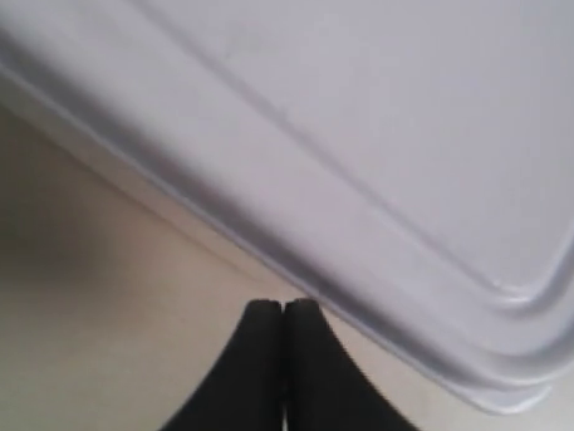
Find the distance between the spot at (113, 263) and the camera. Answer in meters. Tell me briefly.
From where the picture was taken, the spot at (113, 263) is about 0.136 m away.
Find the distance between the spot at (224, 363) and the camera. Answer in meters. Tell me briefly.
From where the picture was taken, the spot at (224, 363) is about 0.092 m away.
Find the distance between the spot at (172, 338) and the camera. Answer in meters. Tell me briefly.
From where the picture was taken, the spot at (172, 338) is about 0.141 m away.
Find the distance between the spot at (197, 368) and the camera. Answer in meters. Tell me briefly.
From where the picture was taken, the spot at (197, 368) is about 0.144 m away.
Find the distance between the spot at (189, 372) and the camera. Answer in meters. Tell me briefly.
From where the picture was taken, the spot at (189, 372) is about 0.143 m away.
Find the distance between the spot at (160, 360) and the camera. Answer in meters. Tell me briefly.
From where the picture was taken, the spot at (160, 360) is about 0.140 m away.
